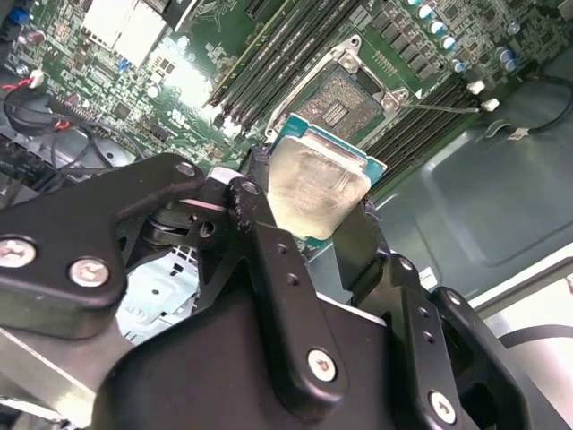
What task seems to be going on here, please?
Handling a CPU near its motherboard socket
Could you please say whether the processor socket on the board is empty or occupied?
The processor socket is empty.
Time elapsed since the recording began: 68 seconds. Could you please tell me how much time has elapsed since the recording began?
68 seconds have elapsed since the recording began.
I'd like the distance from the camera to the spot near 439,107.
28cm
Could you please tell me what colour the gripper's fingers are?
The gripper's fingers are black.
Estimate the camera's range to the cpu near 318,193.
15cm
